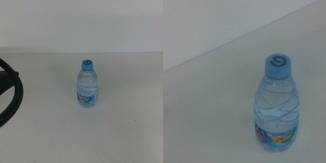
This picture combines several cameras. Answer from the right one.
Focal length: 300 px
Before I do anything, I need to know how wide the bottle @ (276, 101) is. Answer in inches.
2.4 inches
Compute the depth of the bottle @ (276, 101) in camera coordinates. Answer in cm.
37.8 centimetres
